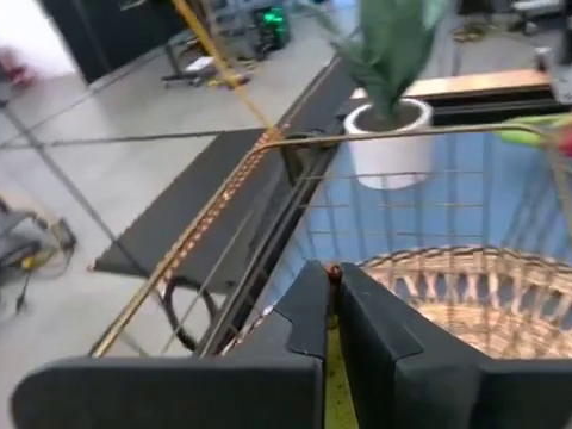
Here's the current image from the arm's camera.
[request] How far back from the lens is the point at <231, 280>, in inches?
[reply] 15.6 in
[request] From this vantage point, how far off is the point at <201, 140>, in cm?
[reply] 293.2 cm
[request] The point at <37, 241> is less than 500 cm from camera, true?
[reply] yes
